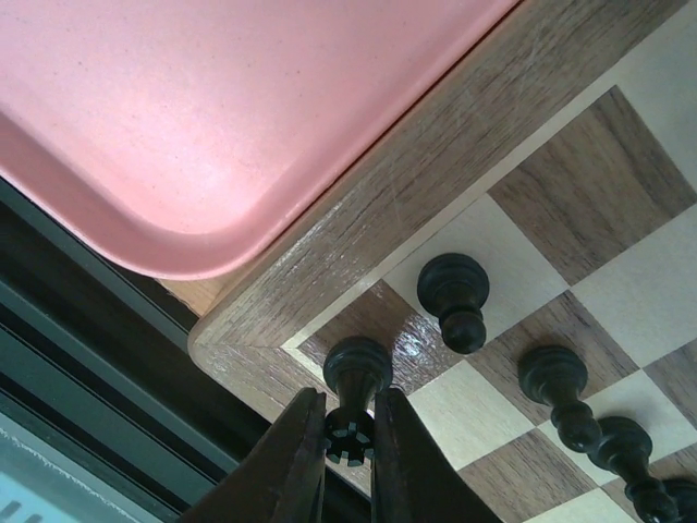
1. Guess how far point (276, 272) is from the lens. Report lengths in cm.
Approximately 10 centimeters
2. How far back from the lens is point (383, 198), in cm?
Approximately 9 centimeters
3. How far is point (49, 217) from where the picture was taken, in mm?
Approximately 150 millimeters
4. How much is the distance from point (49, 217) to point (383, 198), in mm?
Approximately 128 millimeters
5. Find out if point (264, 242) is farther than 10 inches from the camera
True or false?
False
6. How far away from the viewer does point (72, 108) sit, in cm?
Approximately 11 centimeters
